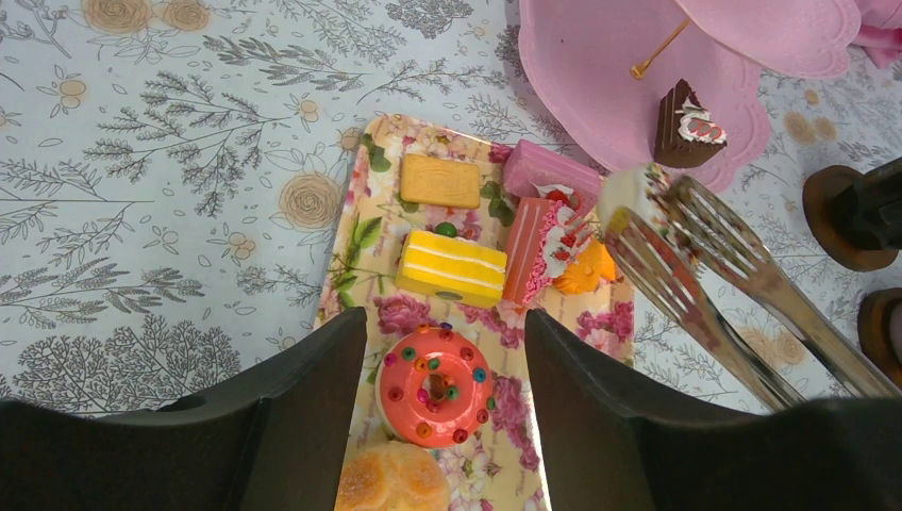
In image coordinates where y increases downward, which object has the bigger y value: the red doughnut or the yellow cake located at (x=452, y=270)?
the red doughnut
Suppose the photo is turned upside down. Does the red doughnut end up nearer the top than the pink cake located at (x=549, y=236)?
yes
